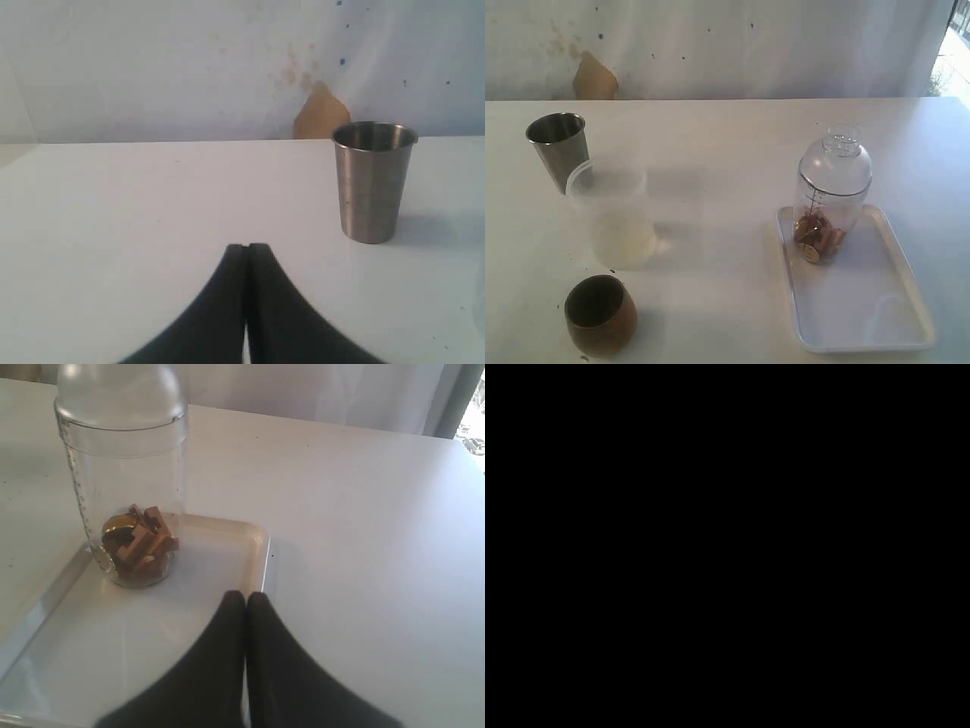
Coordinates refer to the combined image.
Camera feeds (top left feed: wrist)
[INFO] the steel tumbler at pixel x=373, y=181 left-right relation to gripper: Right
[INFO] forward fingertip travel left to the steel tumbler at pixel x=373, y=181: 25.6 cm
